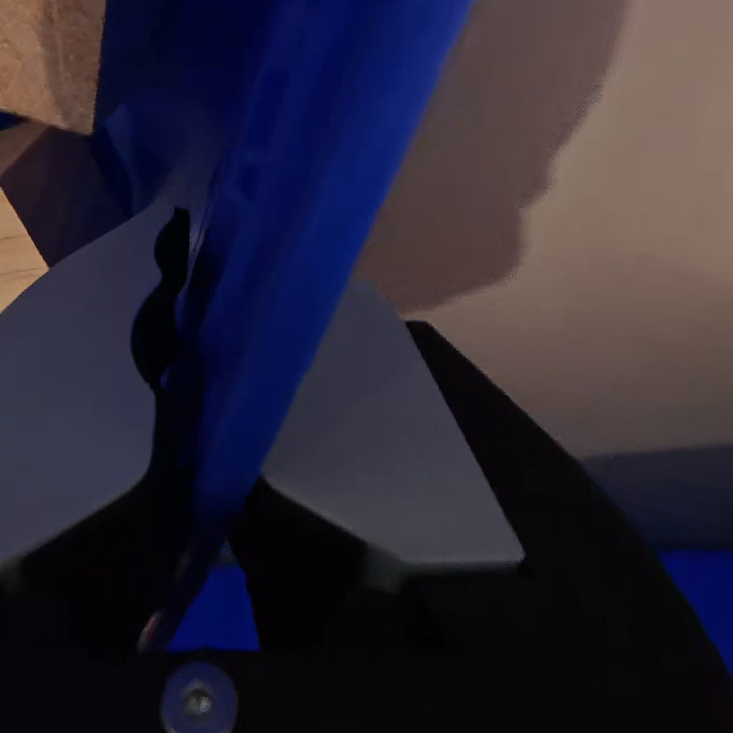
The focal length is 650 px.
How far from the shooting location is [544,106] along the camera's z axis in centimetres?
14.2

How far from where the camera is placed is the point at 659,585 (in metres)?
0.076

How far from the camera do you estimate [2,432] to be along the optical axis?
0.237 feet

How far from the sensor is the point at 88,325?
0.291 ft

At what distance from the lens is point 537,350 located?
190 millimetres

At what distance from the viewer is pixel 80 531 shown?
2.59 inches

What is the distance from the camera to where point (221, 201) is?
11.6cm
